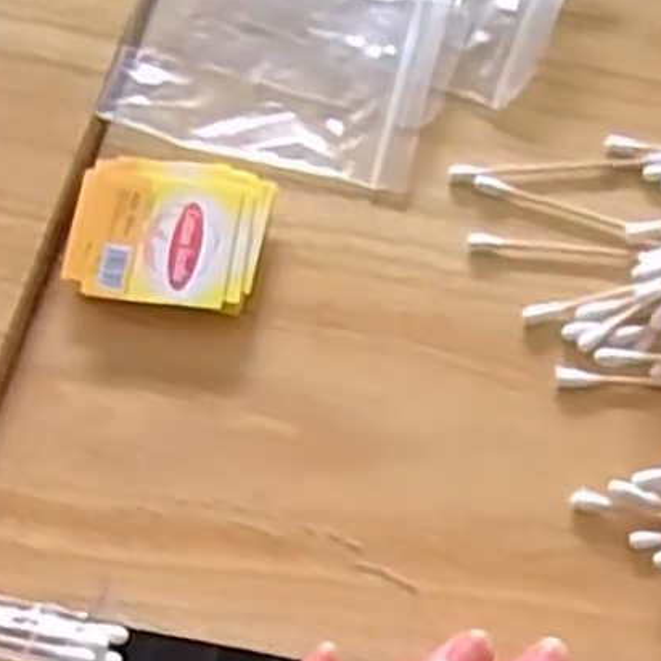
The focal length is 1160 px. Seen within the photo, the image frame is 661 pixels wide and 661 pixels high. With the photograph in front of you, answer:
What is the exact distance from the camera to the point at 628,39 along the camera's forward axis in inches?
15.54

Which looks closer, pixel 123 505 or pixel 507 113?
pixel 123 505

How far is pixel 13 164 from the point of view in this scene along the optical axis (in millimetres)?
375

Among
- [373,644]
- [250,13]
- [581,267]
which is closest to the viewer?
[373,644]

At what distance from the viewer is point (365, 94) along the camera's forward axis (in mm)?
384

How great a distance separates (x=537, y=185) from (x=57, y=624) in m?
0.196

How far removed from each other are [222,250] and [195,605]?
0.106 meters

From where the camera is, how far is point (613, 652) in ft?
1.016

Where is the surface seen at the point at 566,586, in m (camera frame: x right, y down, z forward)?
(0.066, 0.071, 0.317)

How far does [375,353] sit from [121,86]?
0.407 ft

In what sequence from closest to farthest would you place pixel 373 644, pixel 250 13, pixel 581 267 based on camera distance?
1. pixel 373 644
2. pixel 581 267
3. pixel 250 13

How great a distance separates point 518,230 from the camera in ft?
1.189

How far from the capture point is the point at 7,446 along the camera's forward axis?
342 millimetres

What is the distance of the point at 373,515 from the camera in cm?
32.7

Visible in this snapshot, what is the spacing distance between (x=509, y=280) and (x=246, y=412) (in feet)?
0.292

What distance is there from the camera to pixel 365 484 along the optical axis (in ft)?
1.083

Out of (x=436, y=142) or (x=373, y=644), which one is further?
(x=436, y=142)

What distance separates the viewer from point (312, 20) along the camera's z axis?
1.302 feet

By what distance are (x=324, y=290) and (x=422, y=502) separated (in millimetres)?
74

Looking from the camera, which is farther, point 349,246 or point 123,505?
point 349,246

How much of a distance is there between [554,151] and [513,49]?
36mm

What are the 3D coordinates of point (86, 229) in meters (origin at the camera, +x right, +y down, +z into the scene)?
(-0.074, -0.030, 0.362)

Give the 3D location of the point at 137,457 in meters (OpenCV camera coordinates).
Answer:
(-0.056, 0.037, 0.337)
